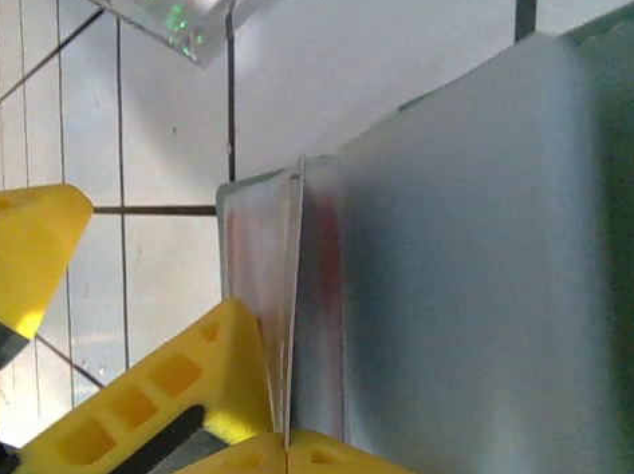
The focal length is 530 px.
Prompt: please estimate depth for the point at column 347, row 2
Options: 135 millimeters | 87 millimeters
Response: 135 millimeters

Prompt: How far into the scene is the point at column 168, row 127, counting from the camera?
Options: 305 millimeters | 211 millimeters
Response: 211 millimeters

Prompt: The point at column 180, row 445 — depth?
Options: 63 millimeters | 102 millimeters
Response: 102 millimeters

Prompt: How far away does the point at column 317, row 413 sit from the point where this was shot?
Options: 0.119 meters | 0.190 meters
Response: 0.119 meters

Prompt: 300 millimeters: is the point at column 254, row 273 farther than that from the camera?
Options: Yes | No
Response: No

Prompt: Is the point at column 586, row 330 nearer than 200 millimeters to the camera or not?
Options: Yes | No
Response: Yes

